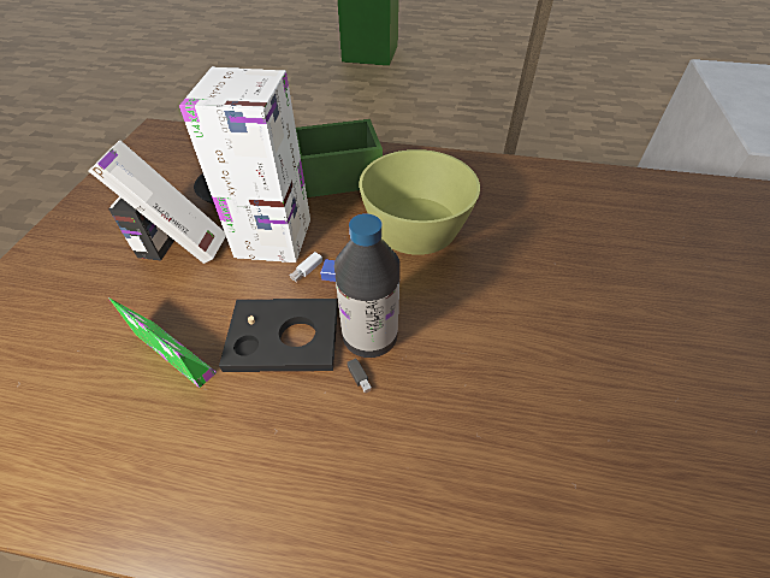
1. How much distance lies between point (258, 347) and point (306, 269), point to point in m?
0.13
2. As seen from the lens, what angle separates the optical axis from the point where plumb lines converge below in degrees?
41
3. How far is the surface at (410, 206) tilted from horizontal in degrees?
0
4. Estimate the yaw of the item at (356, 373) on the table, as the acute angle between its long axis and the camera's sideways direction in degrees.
61
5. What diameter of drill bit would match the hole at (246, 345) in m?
0.03
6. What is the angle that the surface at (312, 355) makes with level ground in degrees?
0
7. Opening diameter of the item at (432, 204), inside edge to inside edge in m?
0.16
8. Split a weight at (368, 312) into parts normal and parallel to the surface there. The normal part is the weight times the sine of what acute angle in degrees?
0
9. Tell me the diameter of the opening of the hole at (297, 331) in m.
0.04
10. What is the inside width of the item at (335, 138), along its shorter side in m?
0.08
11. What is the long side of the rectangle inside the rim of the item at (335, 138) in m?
0.11
